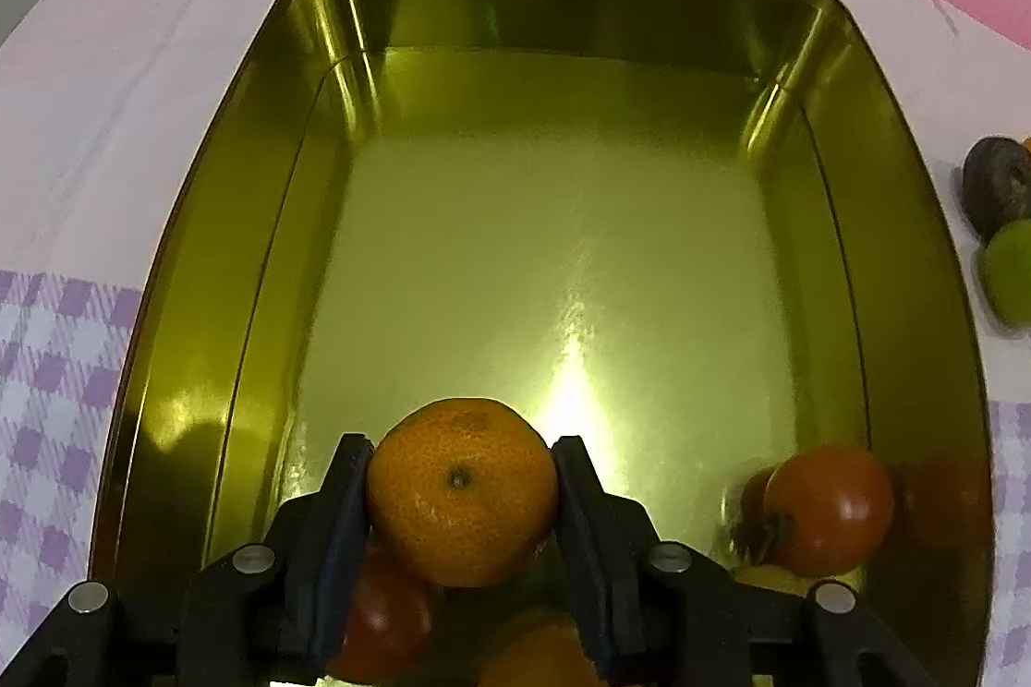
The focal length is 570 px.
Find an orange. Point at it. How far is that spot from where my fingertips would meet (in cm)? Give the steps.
Where the fingertips would meet: pixel (462, 452), depth ~ 13.1 cm
Orange: pixel (463, 502), depth ~ 9.6 cm
Forward = object depth - fingertip depth = 9.6 - 13.1 = -3.5 cm
Right of the fingertips ~ 0.0 cm
Down from the fingertips ~ 0.0 cm
Total distance = sqrt(forward**2 + right**2 + down**2) = sqrt((-3.5)**2 + 0.0**2 + 0.0**2) = 3.5 cm
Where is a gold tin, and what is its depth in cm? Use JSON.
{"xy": [246, 196], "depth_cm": 14.0}
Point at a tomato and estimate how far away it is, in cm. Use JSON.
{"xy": [828, 510], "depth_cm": 9.7}
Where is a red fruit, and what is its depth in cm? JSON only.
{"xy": [386, 620], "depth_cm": 9.6}
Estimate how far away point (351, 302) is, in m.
0.153
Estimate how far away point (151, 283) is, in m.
0.104
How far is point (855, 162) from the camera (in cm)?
13.8
